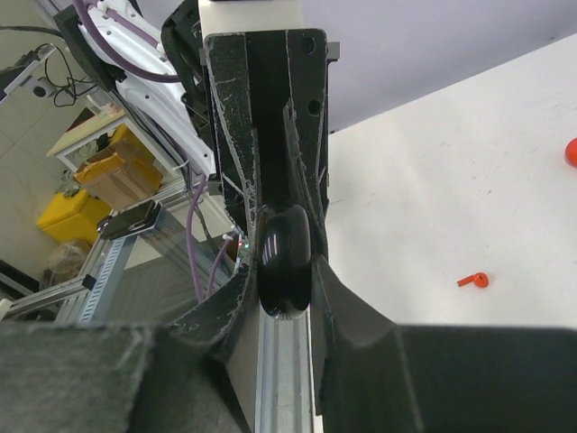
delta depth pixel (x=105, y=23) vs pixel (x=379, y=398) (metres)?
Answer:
0.334 m
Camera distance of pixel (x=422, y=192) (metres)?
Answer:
0.518 m
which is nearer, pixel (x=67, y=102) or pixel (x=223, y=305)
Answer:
pixel (x=223, y=305)
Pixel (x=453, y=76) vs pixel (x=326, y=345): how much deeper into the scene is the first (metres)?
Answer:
0.655 m
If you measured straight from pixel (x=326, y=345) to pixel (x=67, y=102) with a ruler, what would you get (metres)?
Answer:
0.842 m
